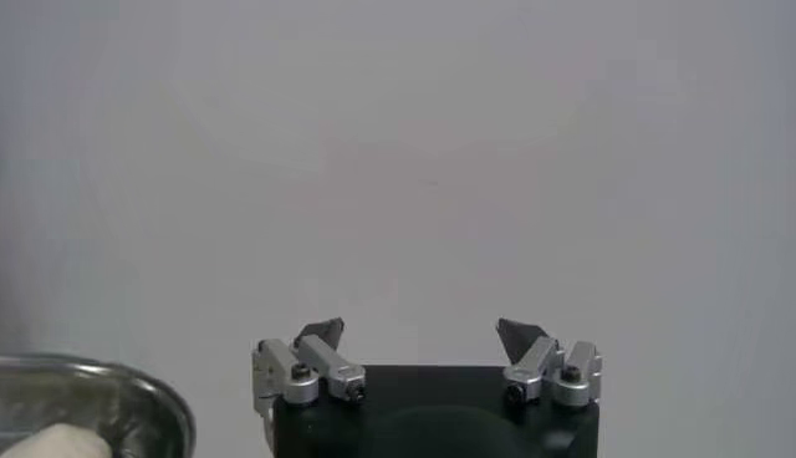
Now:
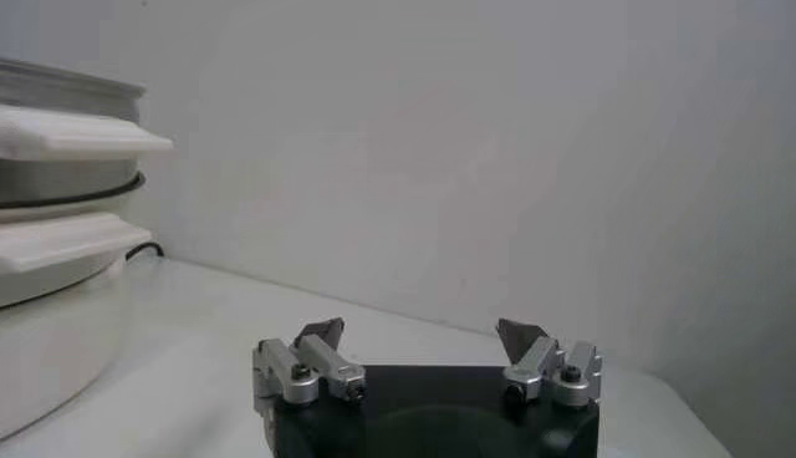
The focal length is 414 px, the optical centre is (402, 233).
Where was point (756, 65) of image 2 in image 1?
out of view
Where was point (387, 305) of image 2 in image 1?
out of view
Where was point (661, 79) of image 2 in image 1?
out of view
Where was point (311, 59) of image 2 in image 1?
[412, 338]
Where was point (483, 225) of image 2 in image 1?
out of view
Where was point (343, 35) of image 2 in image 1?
[450, 321]
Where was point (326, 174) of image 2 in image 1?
out of view
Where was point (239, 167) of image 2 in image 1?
hidden
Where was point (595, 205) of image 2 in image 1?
out of view
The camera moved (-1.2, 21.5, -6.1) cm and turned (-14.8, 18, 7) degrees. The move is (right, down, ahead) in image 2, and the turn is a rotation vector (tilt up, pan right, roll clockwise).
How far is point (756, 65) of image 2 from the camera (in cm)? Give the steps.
Same point in image 1: out of view, so can't triangulate
Depth by eye ≈ 41.5 cm
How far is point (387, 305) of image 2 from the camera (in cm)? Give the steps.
Same point in image 1: out of view, so can't triangulate
Depth by eye ≈ 53.3 cm
